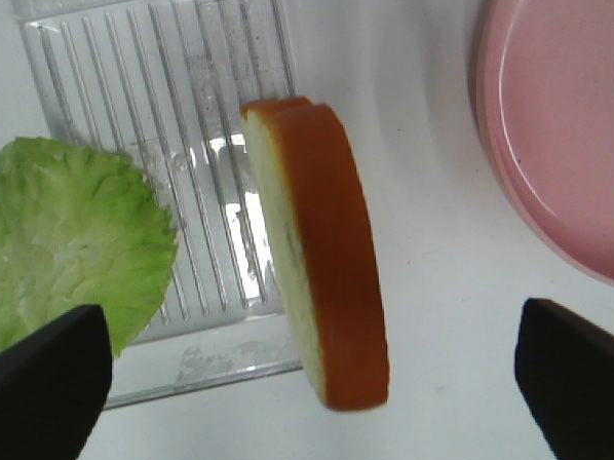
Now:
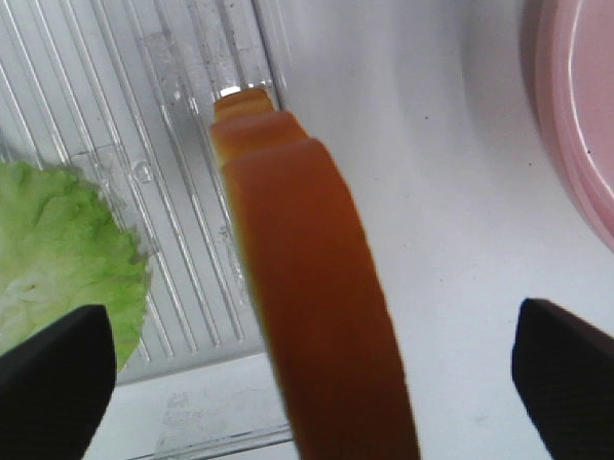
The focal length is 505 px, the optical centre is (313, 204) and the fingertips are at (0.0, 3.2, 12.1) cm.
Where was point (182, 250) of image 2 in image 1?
[204, 227]
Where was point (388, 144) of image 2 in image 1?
[370, 150]
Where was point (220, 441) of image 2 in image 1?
[229, 373]
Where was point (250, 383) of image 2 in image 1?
[252, 337]
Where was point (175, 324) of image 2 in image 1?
[192, 290]
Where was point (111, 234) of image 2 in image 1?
[150, 209]
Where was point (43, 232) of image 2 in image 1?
[98, 203]
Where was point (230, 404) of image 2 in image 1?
[236, 350]
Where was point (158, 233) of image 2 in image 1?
[186, 212]
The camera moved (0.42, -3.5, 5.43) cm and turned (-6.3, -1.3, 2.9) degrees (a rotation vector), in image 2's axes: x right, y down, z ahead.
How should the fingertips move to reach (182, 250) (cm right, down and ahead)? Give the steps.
Match in image 1: (204, 227)
Lens distortion: small
Without the rotation = (204, 227) rotated by (6.3, 1.3, -2.9) degrees = (216, 177)
Parallax in y = 177 − 250 = -73 px
Pixels from centre = 177 − 204 = -27 px
Depth = (focal length × move down − pixels from centre × move ahead) / parallax = (505 × (-3.5) − (-27) × 5.43) / (-73) = (-1767.5 − (-146.61)) / (-73) = -1620.89 / (-73) = 22.2 cm
Right of the camera = (x − centre x) × depth / focal length = (182 − 313) × 22.2 / 505 = -5.8 cm
Down from the camera = (y − centre y) × depth / focal length = (250 − 204) × 22.2 / 505 = 2.0 cm
Offset = (right, down, depth) − fingertips = (-5.8, 2.0, 22.2) − (0.0, 3.2, 12.1) = (-5.8, -1.2, 10.1) cm
Between the fingers? no
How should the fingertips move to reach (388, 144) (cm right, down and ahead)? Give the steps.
Match in image 1: (370, 150)
Lens distortion: small
Without the rotation = (370, 150) rotated by (6.3, 1.3, -2.9) degrees = (379, 90)
Parallax in y = 90 − 144 = -54 px
Pixels from centre = 90 − 204 = -114 px
Depth = (focal length × move down − pixels from centre × move ahead) / parallax = (505 × (-3.5) − (-114) × 5.43) / (-54) = (-1767.5 − (-619.02)) / (-54) = -1148.48 / (-54) = 21.3 cm
Right of the camera = (x − centre x) × depth / focal length = (388 − 313) × 21.3 / 505 = 3.2 cm
Down from the camera = (y − centre y) × depth / focal length = (144 − 204) × 21.3 / 505 = -2.5 cm
Offset = (right, down, depth) − fingertips = (3.2, -2.5, 21.3) − (0.0, 3.2, 12.1) = (3.2, -5.7, 9.2) cm
Between the fingers? no
